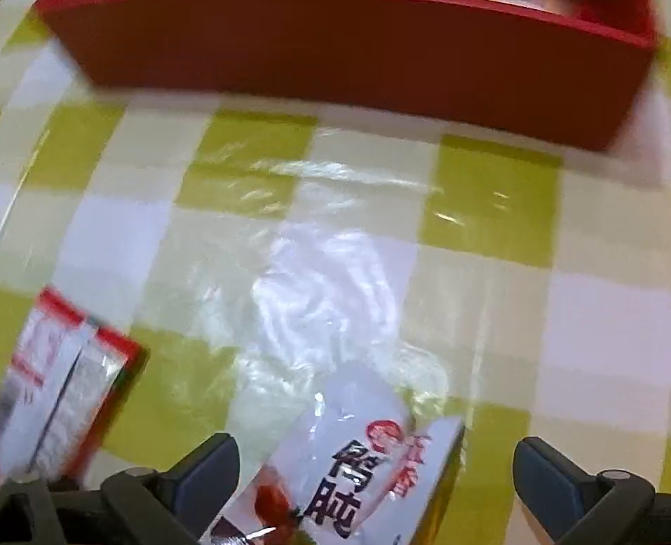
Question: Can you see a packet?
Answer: Yes

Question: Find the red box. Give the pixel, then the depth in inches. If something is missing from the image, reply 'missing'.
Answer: (357, 45), 7.8 inches

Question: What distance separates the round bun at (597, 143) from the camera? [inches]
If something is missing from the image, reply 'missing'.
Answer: missing

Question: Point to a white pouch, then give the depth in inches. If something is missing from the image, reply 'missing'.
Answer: (342, 501), 6.5 inches

